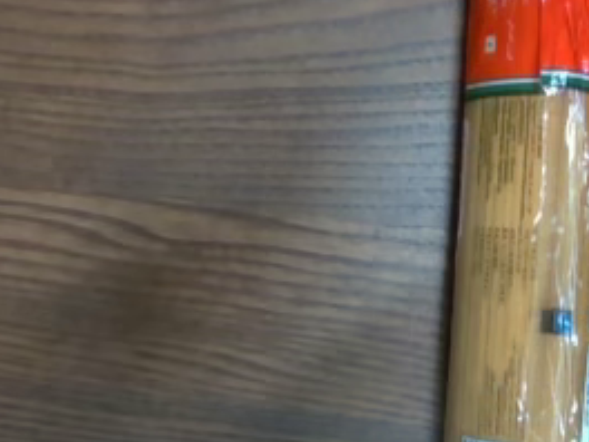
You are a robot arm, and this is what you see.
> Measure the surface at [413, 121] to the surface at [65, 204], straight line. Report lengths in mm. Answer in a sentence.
A straight line from the surface at [413, 121] to the surface at [65, 204] would be 136 mm long.
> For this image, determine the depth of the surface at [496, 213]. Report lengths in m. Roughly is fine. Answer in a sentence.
Measured from the camera, the surface at [496, 213] is 0.23 m away.
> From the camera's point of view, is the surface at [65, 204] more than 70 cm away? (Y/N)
N
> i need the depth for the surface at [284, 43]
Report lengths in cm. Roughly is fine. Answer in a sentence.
The surface at [284, 43] is at a depth of 27 cm.
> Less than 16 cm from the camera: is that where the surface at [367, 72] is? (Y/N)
N
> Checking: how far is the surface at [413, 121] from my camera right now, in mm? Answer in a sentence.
Measured from the camera, the surface at [413, 121] is 272 mm away.
